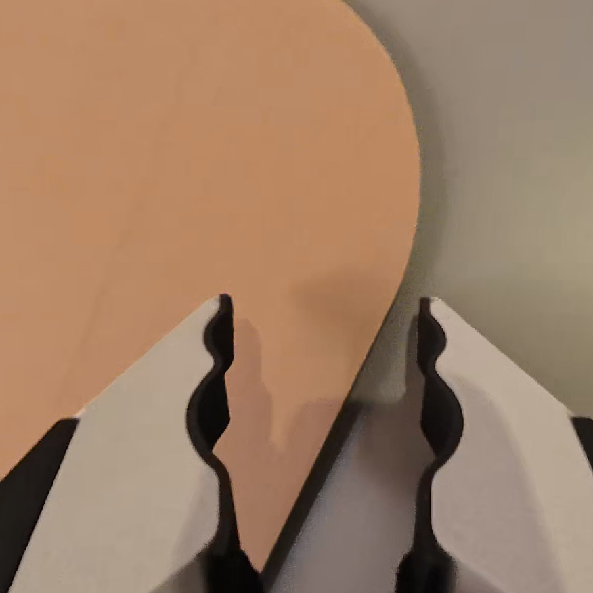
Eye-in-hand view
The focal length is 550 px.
What's the depth of the spot at 206,2 in this frame?
Relative to the camera, the spot at 206,2 sits at a depth of 0.204 m.
Please estimate how far the spot at 100,379 lies from the spot at 389,74.
A string stretched from the spot at 100,379 to the spot at 389,74 would measure 0.144 m.
hey which is further back, the spot at 414,407 or the spot at 100,379
Depth comparison of the spot at 414,407 and the spot at 100,379: the farther is the spot at 100,379.
